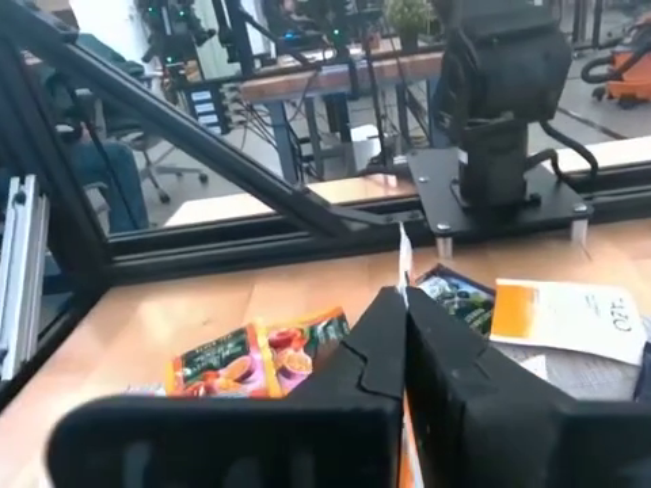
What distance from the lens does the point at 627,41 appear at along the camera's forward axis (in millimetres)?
3247

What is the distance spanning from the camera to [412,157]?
0.478 m

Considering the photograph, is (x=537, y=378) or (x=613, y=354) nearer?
(x=537, y=378)

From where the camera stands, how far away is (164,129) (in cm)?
33.5

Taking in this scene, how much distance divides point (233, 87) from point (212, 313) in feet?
4.801

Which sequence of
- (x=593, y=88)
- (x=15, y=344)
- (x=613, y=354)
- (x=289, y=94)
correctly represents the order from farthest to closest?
(x=593, y=88), (x=289, y=94), (x=15, y=344), (x=613, y=354)

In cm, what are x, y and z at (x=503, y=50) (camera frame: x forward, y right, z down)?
(28.6, 12.0, -13.0)

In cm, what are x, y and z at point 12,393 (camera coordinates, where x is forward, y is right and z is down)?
(30.6, -20.5, 9.9)

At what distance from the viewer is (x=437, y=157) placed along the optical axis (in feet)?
1.515

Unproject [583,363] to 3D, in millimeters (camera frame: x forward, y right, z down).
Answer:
(226, 139, 65)

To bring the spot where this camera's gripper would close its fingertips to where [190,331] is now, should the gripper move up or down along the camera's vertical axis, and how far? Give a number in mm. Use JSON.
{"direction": "down", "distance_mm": 45}

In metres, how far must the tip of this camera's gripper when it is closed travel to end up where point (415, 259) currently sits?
0.249

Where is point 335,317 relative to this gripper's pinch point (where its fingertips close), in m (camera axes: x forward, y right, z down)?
(0.189, -0.012, 0.032)

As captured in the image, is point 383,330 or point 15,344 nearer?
point 383,330

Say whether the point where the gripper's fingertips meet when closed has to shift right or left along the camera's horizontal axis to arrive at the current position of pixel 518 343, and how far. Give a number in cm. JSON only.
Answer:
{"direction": "right", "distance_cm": 9.2}

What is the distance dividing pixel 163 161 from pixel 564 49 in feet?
11.527

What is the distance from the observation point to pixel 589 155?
353 millimetres

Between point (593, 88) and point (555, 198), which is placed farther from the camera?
point (593, 88)

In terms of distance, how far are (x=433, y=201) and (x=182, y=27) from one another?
1.551m

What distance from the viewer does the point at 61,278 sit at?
39.6 centimetres

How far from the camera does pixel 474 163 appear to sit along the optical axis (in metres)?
0.342

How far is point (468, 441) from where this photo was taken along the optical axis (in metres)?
0.059

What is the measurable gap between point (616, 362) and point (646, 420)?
234mm

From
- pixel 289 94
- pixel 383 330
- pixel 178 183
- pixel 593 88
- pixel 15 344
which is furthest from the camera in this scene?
pixel 593 88

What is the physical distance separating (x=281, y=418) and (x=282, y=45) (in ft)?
6.041

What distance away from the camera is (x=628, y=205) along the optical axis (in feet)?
1.115

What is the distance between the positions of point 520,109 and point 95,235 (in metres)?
0.358
